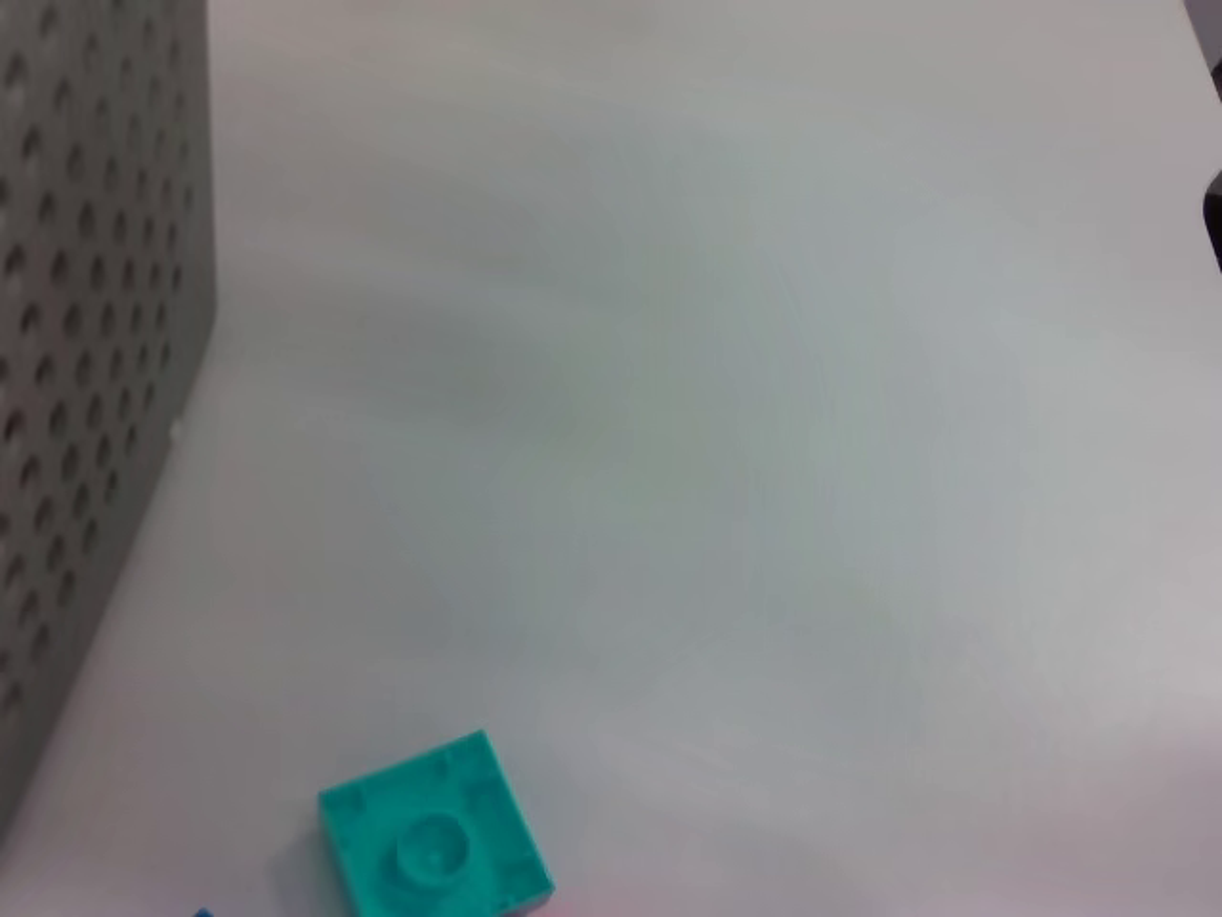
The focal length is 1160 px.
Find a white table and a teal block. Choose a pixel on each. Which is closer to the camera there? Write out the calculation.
White table: at (724, 423), depth ≈ 28.0 cm
Teal block: at (438, 843), depth ≈ 19.9 cm
Comparison: 19.9 < 28.0
Closer: teal block
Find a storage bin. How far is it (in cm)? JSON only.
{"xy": [88, 323], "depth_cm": 17.2}
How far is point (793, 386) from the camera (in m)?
0.29
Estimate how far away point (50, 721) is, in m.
0.20
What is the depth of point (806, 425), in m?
0.28
